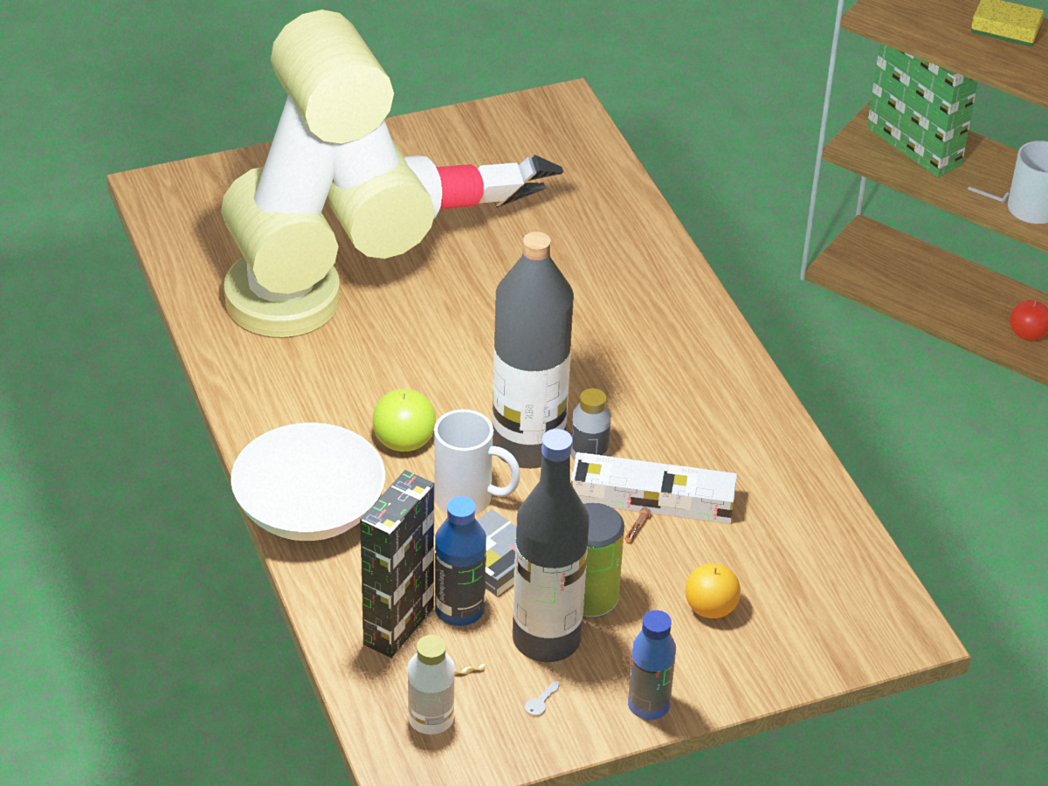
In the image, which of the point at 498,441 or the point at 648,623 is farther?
the point at 498,441

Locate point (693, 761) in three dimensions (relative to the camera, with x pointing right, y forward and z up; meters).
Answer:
(0.242, 3.480, -0.525)

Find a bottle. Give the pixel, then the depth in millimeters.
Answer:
(591, 424), 2835 millimeters

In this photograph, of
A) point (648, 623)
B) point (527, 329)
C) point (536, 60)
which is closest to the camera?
point (648, 623)

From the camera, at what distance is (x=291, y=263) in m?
2.962

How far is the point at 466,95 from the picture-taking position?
15.174 feet

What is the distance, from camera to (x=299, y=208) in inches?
115.56

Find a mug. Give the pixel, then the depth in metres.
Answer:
(468, 460), 2.751 metres

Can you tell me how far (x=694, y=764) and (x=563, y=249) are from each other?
31.54 inches

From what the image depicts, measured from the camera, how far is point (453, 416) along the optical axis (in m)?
2.786

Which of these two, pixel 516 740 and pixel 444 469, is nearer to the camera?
pixel 516 740

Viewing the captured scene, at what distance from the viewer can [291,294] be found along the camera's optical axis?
3.020m

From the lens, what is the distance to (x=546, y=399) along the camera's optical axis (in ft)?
9.191

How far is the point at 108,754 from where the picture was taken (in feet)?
11.353

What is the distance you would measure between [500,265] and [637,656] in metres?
0.755

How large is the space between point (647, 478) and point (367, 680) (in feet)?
1.373

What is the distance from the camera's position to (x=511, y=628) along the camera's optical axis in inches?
105.96

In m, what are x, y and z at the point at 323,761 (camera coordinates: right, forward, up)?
(-0.284, 3.461, -0.522)

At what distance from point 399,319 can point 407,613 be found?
0.531 metres
